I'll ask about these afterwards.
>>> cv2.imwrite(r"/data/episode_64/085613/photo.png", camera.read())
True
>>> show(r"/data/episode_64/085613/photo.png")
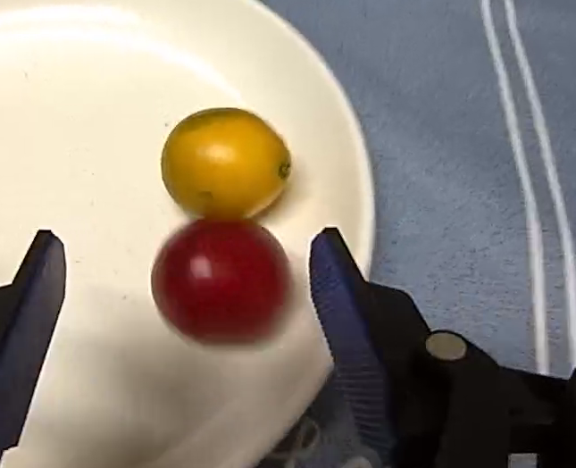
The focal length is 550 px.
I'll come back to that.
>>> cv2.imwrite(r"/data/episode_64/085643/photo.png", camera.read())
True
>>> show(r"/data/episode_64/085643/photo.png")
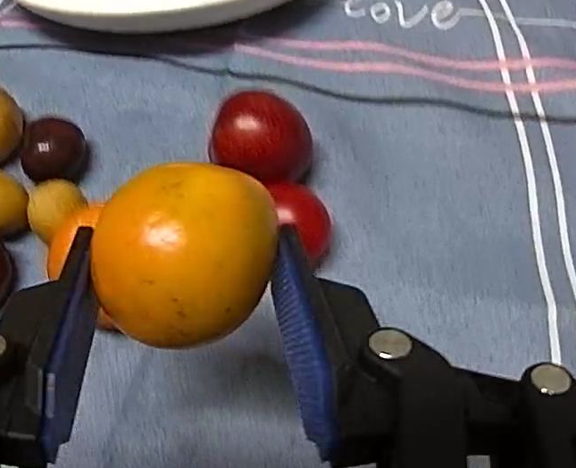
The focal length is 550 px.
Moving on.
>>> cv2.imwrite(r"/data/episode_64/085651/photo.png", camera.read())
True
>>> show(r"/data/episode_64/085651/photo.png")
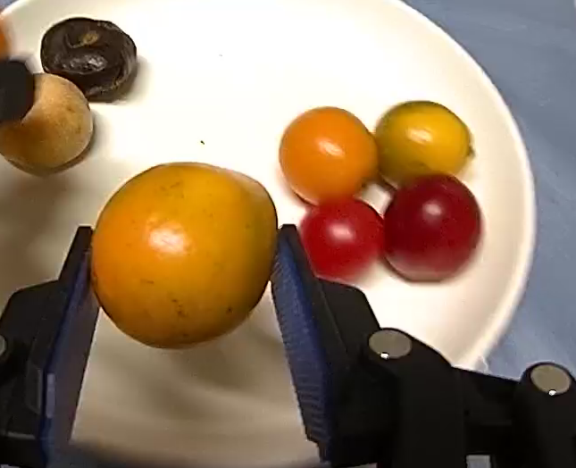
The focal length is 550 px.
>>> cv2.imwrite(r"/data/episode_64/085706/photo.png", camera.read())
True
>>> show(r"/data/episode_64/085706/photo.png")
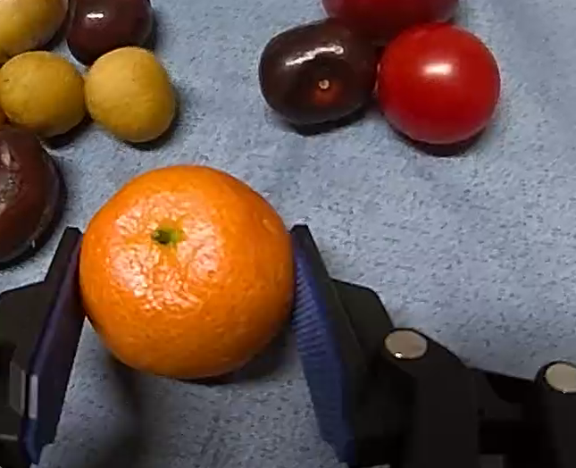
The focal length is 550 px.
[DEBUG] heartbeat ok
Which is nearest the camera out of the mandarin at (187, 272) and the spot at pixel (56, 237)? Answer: the mandarin at (187, 272)
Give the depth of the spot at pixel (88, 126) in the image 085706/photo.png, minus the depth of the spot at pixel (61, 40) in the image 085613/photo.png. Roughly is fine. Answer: -6 centimetres
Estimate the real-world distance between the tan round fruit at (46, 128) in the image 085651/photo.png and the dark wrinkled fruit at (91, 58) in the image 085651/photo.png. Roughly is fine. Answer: 5 centimetres
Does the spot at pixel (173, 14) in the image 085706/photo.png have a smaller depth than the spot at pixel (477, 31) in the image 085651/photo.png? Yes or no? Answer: yes
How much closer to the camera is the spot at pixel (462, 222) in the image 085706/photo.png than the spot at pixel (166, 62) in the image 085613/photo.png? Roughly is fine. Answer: 8 centimetres
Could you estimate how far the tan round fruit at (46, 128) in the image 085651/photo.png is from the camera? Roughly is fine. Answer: 20 centimetres
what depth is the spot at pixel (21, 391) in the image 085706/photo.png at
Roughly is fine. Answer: 7 centimetres
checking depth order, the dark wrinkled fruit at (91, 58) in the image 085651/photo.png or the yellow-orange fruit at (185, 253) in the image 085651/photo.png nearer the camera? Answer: the yellow-orange fruit
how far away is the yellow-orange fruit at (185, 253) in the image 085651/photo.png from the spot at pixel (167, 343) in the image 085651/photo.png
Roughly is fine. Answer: 2 centimetres
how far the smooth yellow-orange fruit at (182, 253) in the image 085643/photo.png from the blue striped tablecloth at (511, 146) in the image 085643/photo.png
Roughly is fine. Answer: 19 centimetres
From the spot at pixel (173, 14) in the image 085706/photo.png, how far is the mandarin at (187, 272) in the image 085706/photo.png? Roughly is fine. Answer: 11 centimetres
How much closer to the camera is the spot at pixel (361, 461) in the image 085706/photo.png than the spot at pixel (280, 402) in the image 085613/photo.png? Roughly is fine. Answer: 6 centimetres
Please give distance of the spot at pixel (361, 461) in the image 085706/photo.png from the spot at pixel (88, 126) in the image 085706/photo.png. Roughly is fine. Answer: 13 centimetres
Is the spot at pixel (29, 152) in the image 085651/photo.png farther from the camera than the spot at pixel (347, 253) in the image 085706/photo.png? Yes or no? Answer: yes
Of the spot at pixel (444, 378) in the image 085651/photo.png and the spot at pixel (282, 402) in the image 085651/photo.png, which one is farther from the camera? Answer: the spot at pixel (282, 402) in the image 085651/photo.png
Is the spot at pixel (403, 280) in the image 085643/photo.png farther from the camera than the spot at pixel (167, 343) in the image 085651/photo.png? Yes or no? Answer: yes
